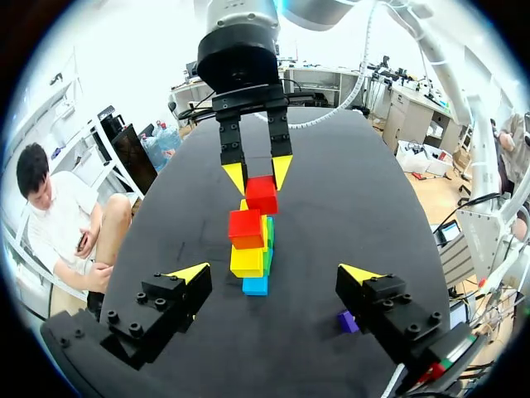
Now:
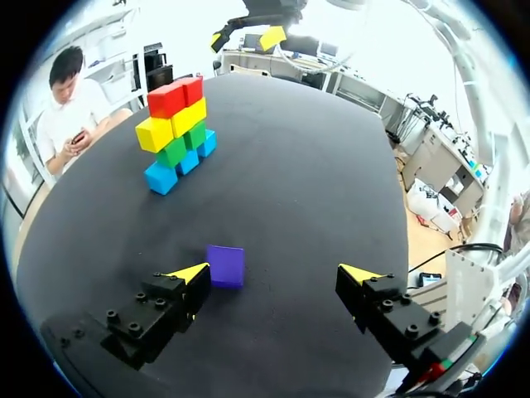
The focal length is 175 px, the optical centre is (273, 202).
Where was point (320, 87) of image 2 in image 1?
hidden
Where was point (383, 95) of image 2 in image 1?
[338, 74]
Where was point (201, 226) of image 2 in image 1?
[315, 302]
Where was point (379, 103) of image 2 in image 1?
[336, 82]
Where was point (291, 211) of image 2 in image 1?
[362, 257]
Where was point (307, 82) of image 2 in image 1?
hidden
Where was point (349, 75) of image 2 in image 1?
[300, 67]
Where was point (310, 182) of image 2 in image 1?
[361, 225]
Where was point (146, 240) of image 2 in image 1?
[279, 336]
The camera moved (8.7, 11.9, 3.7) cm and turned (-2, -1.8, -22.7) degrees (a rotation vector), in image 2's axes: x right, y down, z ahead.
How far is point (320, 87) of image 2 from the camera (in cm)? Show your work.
In image 1: hidden, so can't triangulate
Estimated depth ≈ 193.8 cm
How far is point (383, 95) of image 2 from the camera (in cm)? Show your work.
In image 1: (338, 74)
Lens distortion: too large to triangulate
Estimated depth ≈ 187.6 cm
